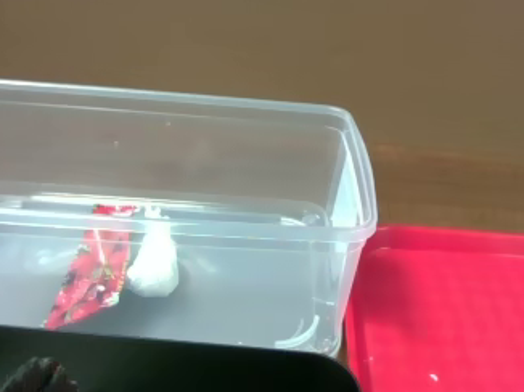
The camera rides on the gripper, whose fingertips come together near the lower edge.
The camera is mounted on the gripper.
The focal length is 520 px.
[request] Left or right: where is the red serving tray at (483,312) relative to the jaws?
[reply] right
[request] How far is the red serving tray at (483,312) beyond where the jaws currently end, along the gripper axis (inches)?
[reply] 9.1
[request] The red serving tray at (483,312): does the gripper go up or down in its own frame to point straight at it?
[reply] down
